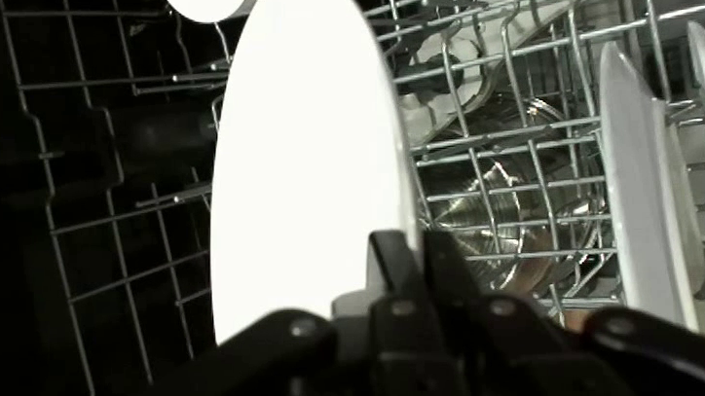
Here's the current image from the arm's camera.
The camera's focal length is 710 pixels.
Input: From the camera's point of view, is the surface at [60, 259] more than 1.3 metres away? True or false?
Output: false
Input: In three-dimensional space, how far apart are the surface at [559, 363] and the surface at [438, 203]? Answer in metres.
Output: approximately 0.434 metres
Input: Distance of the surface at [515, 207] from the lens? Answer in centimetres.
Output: approximately 51.2 centimetres
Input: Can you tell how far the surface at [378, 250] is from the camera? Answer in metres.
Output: approximately 0.159 metres
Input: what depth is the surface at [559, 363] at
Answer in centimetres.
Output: approximately 10.7 centimetres
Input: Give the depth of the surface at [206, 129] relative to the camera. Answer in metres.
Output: approximately 0.611 metres
